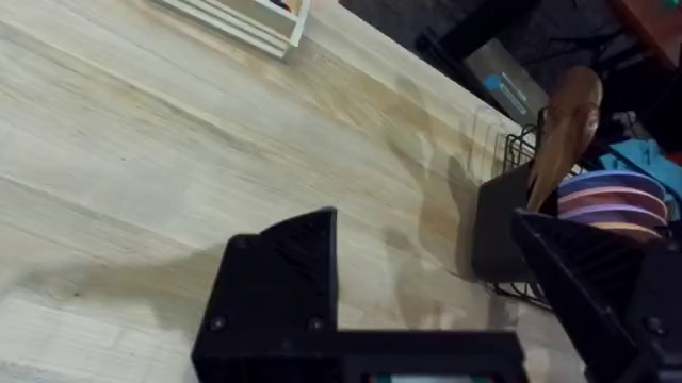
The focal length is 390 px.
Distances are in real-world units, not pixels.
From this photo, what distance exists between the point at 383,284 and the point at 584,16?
3.332 metres

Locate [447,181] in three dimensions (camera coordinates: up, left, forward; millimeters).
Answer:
(22, -167, 595)

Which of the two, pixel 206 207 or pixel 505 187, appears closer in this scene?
pixel 206 207

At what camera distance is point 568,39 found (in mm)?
2494

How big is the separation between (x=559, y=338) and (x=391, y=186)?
1.250 feet

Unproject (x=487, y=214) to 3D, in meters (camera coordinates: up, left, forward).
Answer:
(-0.026, -0.206, 0.535)

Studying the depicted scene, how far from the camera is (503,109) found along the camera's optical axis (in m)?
2.044

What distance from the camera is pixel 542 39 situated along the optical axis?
99.14 inches

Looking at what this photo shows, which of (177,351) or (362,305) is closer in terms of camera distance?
(177,351)

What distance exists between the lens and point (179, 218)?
1.331 ft

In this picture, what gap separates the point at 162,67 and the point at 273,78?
0.131 m

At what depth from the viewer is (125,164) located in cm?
39.5

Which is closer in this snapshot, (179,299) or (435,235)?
(179,299)

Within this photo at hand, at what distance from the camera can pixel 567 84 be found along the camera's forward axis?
1.425ft

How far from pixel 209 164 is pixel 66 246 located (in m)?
0.154

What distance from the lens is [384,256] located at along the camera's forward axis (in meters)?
0.510

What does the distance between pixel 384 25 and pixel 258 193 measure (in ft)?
5.434

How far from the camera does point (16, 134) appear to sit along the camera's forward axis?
1.175 ft

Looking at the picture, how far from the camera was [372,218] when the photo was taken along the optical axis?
1.693ft

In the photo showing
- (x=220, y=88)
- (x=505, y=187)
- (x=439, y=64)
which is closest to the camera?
(x=220, y=88)

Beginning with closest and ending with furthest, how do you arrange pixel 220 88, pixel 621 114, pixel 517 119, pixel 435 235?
pixel 220 88 → pixel 435 235 → pixel 517 119 → pixel 621 114

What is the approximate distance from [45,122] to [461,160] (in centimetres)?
54.0

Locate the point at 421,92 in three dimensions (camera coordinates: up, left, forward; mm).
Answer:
(165, -133, 618)
